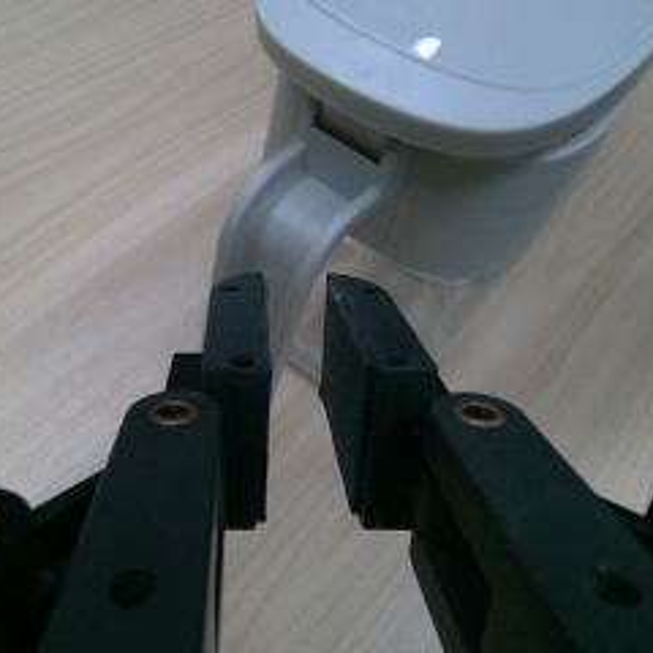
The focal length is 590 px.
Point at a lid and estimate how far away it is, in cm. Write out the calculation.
Position in the image: (482, 77)
Edge pixels: (289, 77), (635, 77)
Apparent size = 635 - 289 = 346 px
True size ~ 6.8 cm
Depth = focal length * true size / apparent size = 590 * 6.8 / 346 = 11.6 cm
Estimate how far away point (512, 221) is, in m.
0.132
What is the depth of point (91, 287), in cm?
21.3
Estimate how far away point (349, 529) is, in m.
0.173
